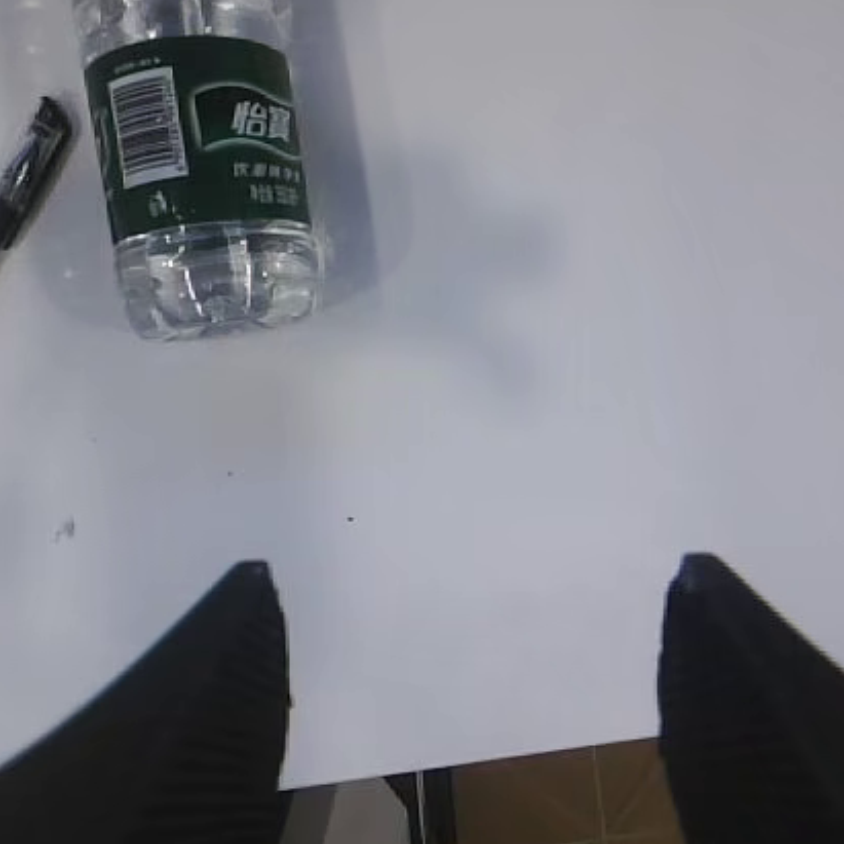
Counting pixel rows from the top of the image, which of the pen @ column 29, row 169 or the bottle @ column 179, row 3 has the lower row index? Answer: The bottle.
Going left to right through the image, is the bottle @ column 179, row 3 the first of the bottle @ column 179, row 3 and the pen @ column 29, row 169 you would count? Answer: No.
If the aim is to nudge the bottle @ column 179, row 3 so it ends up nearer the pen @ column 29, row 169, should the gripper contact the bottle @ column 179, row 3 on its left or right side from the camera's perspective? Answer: Right.
